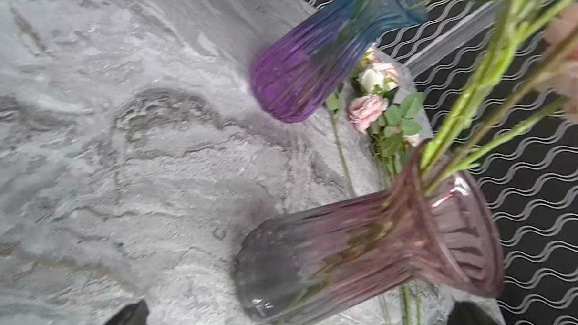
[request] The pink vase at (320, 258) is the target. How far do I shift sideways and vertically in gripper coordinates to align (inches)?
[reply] 0.5 inches right; 3.9 inches down
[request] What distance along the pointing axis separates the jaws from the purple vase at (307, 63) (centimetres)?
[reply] 33.6 centimetres
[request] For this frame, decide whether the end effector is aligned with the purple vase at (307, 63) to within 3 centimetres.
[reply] Yes
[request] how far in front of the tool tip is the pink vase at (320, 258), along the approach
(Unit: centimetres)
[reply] 12.1 centimetres
